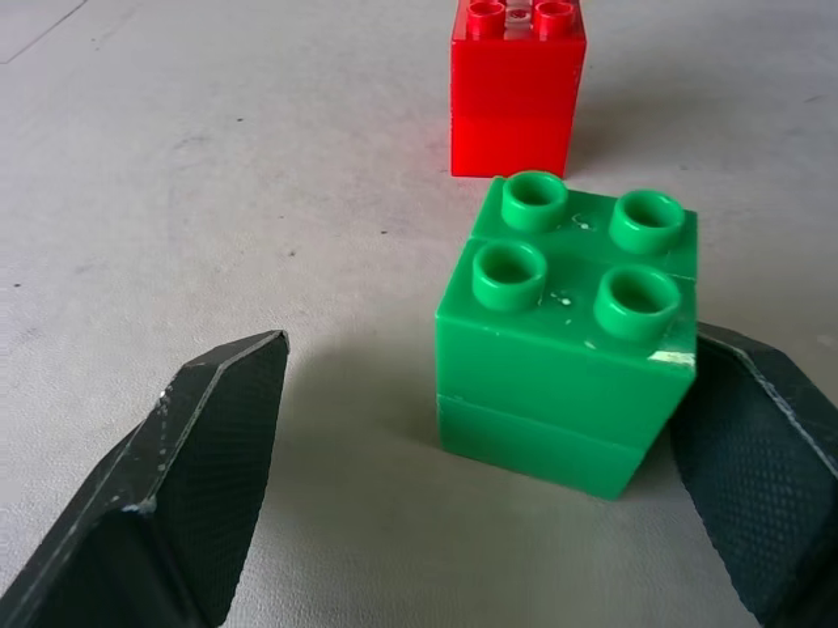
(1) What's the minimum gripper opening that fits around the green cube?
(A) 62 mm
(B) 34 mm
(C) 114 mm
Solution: B
